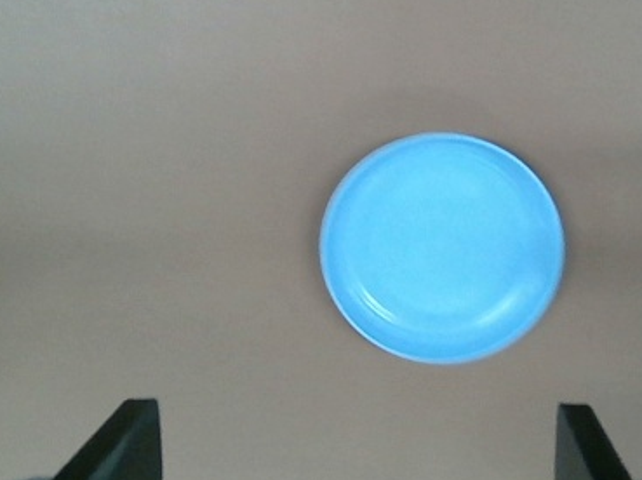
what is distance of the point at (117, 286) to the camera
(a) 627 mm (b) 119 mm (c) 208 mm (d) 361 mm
(a)
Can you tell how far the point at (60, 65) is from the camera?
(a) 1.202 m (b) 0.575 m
(b)
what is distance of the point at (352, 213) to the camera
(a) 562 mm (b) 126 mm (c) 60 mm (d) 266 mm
(a)
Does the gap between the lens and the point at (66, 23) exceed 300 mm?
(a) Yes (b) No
(a)
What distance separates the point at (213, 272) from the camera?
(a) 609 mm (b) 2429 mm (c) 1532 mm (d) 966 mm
(a)
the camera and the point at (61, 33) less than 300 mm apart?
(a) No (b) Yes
(a)
